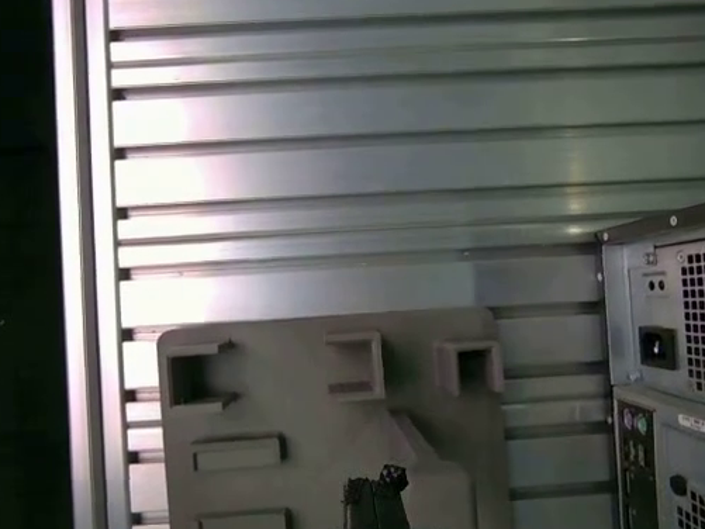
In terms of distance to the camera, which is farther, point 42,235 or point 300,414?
point 42,235

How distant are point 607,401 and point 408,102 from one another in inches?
9.36

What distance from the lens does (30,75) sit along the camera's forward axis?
1.196m

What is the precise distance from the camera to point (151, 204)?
1.196ft

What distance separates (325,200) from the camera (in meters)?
0.370

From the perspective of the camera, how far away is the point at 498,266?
0.370 m

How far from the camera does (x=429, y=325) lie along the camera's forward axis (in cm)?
36.0

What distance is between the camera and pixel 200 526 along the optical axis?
334 millimetres

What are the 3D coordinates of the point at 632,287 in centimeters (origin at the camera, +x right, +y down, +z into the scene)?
(17.7, 1.5, 35.6)

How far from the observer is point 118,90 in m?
0.369

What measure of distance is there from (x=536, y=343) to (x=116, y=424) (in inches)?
11.02

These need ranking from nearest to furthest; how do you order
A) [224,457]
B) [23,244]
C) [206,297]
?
[224,457]
[206,297]
[23,244]

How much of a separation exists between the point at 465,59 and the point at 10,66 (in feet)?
3.913

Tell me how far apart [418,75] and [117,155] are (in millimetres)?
207

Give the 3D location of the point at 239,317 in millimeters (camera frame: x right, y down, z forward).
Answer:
(-73, 34, 361)

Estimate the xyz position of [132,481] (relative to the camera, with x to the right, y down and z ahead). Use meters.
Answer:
(-0.142, 0.141, 0.351)

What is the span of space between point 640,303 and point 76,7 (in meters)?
0.412

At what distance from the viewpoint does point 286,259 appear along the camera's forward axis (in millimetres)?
367

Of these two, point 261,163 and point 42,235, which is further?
point 42,235

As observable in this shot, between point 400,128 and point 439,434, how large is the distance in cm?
20.1

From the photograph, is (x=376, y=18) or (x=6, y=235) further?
(x=6, y=235)

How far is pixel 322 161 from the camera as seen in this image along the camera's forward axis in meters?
0.370

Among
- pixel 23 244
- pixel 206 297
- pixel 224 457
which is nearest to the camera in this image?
pixel 224 457
